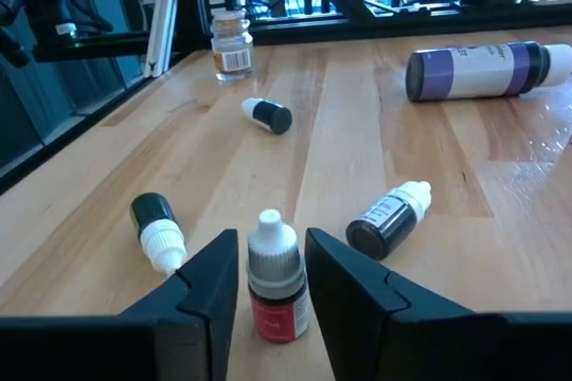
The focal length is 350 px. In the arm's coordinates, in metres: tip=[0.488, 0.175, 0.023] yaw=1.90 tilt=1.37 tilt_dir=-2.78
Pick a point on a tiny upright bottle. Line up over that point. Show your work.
Tiny upright bottle: pixel (275, 284)
Where the gripper would land: (288, 309)
Gap right in the picture ≈ -0.002 m
Gap up in the picture ≈ -0.014 m, after correcting for the viewing angle (in raw pixels, the point is above the landing spot)
Picture right, in the arm's axes = (cos(yaw), sin(yaw)) = (cos(1.90), sin(1.90)) = (-0.323, 0.946)
Picture up, in the arm's axes = (-sin(yaw), cos(yaw)) = (-0.946, -0.323)
Move = gap right · picture right + gap up · picture up = -0.002 · (-0.323, 0.946) + (-0.014) · (-0.946, -0.323) = (0.014, 0.003) m
New position = tip + move = (0.488, 0.175) + (0.014, 0.003) = (0.502, 0.178) m
Distance to move = √(0.014² + 0.003²) = 0.014 m
Lined up to begin with (within 0.02 m)? 0.014 < 0.02, so yes
